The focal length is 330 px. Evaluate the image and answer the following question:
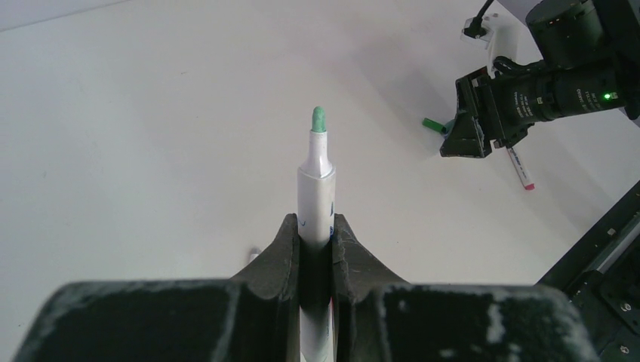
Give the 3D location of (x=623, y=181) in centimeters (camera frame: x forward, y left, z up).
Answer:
(53.2, -49.9, 0.2)

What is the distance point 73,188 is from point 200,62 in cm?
24.3

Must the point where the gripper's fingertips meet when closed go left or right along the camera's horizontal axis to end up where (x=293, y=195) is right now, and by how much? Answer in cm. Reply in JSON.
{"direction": "left", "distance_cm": 3.5}

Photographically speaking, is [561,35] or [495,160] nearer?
[561,35]

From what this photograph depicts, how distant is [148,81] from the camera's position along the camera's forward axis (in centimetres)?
46.0

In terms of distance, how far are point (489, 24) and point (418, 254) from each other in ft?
0.923

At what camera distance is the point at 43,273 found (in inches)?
13.24

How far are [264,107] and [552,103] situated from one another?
13.82 inches

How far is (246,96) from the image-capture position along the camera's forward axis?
1.564 feet

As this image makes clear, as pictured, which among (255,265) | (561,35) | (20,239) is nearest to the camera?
(255,265)

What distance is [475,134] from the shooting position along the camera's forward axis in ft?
1.279

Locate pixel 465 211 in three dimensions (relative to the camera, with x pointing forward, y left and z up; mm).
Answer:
(457, -203, -41)

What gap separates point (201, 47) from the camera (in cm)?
50.2

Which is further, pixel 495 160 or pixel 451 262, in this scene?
pixel 495 160

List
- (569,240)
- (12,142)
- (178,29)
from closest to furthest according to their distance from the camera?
(12,142)
(569,240)
(178,29)

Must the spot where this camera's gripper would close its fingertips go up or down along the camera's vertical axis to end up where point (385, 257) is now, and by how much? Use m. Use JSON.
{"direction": "down", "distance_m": 0.077}

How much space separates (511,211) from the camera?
470 millimetres

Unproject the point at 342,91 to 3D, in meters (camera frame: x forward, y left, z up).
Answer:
(0.511, -0.032, 0.143)

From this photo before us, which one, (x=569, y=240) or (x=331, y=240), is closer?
(x=331, y=240)

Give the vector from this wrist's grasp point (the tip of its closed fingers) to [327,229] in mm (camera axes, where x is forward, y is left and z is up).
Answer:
(-39, -4, 2)

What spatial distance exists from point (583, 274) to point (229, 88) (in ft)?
1.859

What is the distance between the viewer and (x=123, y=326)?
0.032m

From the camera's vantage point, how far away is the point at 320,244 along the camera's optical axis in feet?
0.364

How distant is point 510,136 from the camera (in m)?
0.374

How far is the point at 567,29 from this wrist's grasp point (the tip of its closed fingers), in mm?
283

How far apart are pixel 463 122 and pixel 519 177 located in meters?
0.178

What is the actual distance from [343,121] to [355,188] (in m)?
0.111
